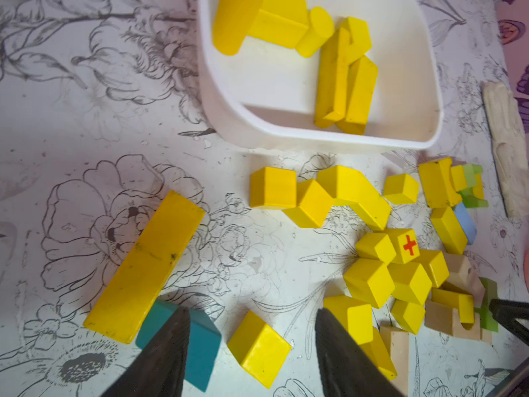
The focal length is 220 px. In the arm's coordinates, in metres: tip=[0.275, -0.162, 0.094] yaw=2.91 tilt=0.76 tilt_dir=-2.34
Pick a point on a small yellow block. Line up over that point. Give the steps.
Small yellow block: at (259, 348)
Spot straight below the gripper: (205, 282)
Gap right in the image ≈ 0.032 m
Gap up in the image ≈ -0.040 m
Image right, in the arm's axes = (cos(yaw), sin(yaw)) = (cos(2.91), sin(2.91)) = (-0.973, 0.230)
Image up, in the arm's axes = (-sin(yaw), cos(yaw)) = (-0.230, -0.973)
Move = gap right · image right + gap up · image up = 0.032 · (-0.973, 0.230) + (-0.040) · (-0.230, -0.973) = (-0.022, 0.046) m
New position = tip + move = (0.275, -0.162) + (-0.022, 0.046) = (0.253, -0.116) m
Distance to move = √((-0.022)² + 0.046²) = 0.051 m
Lined up already (within 0.02 m)? 0.051 ≥ 0.02, so no
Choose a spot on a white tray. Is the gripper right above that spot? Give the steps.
White tray: at (257, 84)
Spot straight below the gripper: (205, 282)
Gap right in the image ≈ 0.043 m
Gap up in the image ≈ 0.166 m
Image right, in the arm's axes = (cos(yaw), sin(yaw)) = (cos(2.91), sin(2.91)) = (-0.973, 0.230)
Image up, in the arm's axes = (-sin(yaw), cos(yaw)) = (-0.230, -0.973)
Move = gap right · image right + gap up · image up = 0.043 · (-0.973, 0.230) + 0.166 · (-0.230, -0.973) = (-0.080, -0.152) m
New position = tip + move = (0.275, -0.162) + (-0.080, -0.152) = (0.195, -0.314) m
Distance to move = √((-0.080)² + (-0.152)²) = 0.172 m
Lined up (within 0.02 m)? 0.172 ≥ 0.02, so no
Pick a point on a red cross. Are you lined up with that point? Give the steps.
Red cross: at (411, 244)
Spot straight below the gripper: (205, 282)
Gap right in the image ≈ 0.213 m
Gap up in the image ≈ 0.022 m
Image right, in the arm's axes = (cos(yaw), sin(yaw)) = (cos(2.91), sin(2.91)) = (-0.973, 0.230)
Image up, in the arm's axes = (-sin(yaw), cos(yaw)) = (-0.230, -0.973)
Move = gap right · image right + gap up · image up = 0.213 · (-0.973, 0.230) + 0.022 · (-0.230, -0.973) = (-0.212, 0.028) m
New position = tip + move = (0.275, -0.162) + (-0.212, 0.028) = (0.063, -0.134) m
Distance to move = √((-0.212)² + 0.028²) = 0.214 m
Lined up (within 0.02 m)? 0.214 ≥ 0.02, so no
